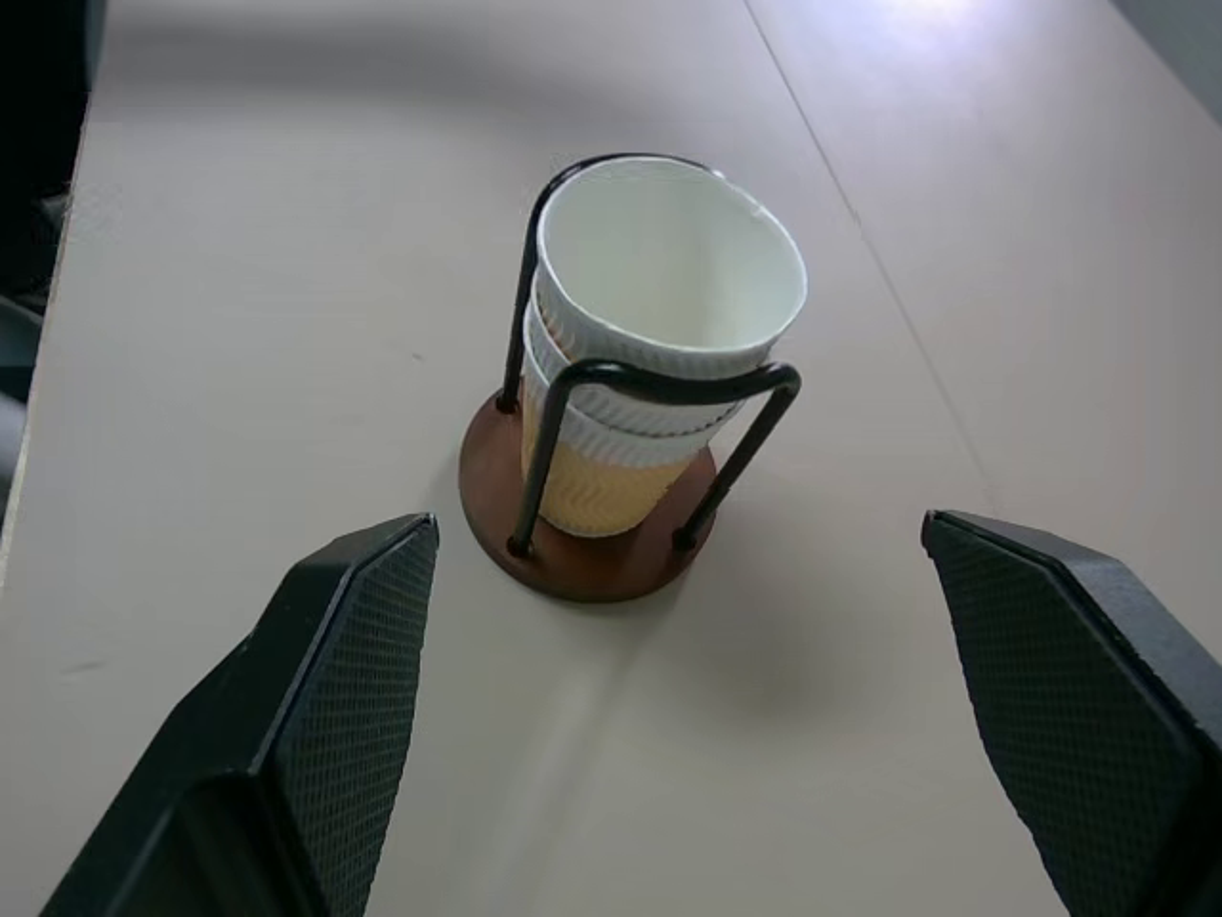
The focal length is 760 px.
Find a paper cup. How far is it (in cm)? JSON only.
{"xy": [673, 276], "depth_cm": 24.3}
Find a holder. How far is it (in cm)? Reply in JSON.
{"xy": [617, 568], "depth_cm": 28.1}
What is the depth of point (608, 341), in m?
0.189
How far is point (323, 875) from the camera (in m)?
0.064
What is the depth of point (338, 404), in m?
0.307
